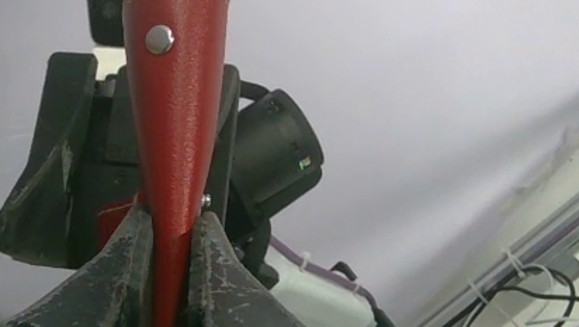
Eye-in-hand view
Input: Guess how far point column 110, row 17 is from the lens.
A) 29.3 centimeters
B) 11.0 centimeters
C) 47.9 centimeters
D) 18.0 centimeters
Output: A) 29.3 centimeters
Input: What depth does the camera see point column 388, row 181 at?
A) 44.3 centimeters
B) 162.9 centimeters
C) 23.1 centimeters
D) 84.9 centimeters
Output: D) 84.9 centimeters
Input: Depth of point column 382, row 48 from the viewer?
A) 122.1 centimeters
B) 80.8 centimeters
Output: B) 80.8 centimeters
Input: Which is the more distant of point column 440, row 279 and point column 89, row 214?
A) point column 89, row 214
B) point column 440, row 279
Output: B) point column 440, row 279
